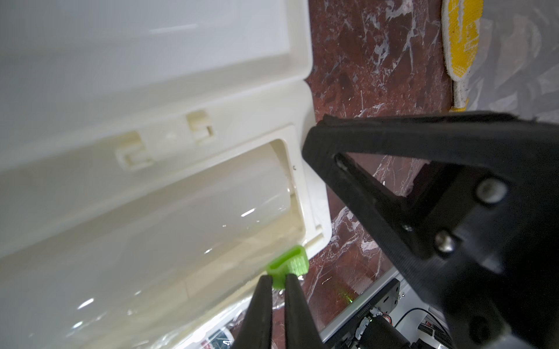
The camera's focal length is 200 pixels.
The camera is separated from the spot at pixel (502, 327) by 57 millimetres.
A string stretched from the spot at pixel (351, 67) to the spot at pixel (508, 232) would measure 180 millimetres.
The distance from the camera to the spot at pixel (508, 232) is 60 millimetres.
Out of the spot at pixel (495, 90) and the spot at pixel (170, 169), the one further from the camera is the spot at pixel (495, 90).
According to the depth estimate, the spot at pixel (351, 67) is 197 millimetres from the camera.
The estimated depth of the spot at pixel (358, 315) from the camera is 327 millimetres.
